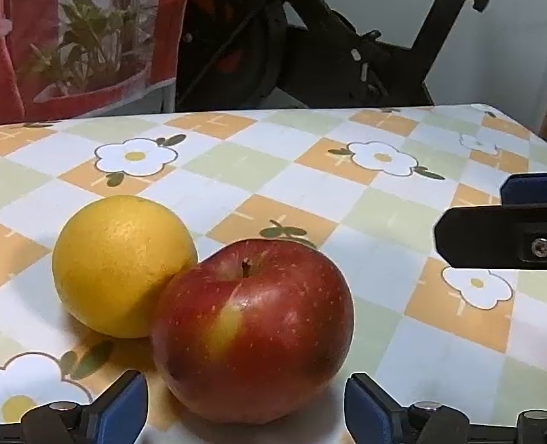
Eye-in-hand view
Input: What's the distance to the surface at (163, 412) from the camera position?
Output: 17.4 centimetres
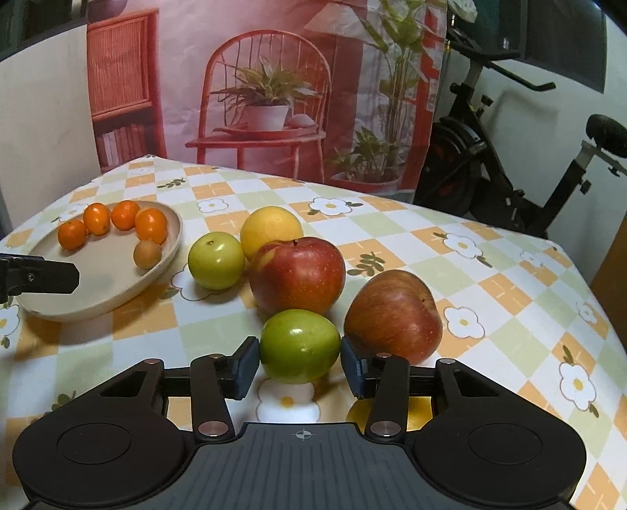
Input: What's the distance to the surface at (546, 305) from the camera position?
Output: 24.2 centimetres
